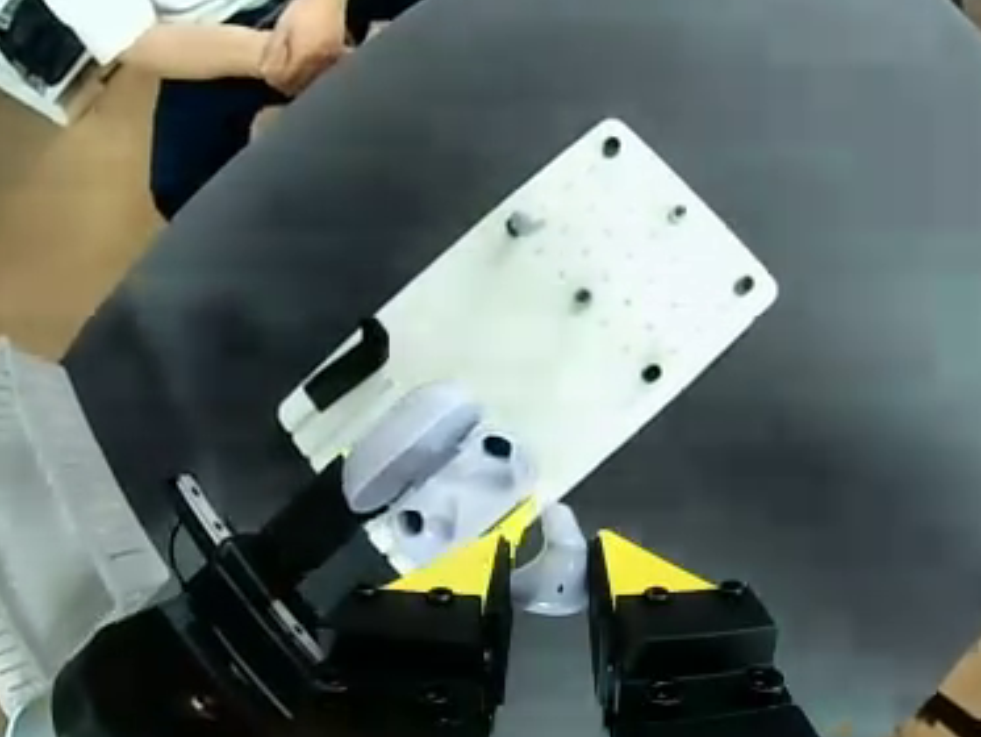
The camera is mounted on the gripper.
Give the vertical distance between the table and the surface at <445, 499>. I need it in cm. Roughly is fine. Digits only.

19

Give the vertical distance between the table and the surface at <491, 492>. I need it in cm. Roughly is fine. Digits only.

18

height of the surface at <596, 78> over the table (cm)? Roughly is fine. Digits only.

0

